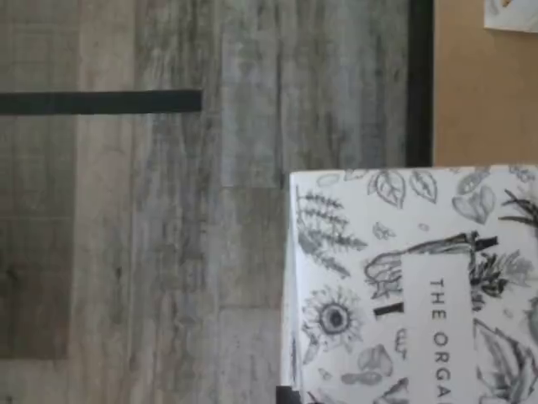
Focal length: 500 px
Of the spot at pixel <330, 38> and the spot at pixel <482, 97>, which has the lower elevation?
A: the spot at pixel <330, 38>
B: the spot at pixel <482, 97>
A

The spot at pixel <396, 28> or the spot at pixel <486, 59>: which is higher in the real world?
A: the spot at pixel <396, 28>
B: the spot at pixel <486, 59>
B

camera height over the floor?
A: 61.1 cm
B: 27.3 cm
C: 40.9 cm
C

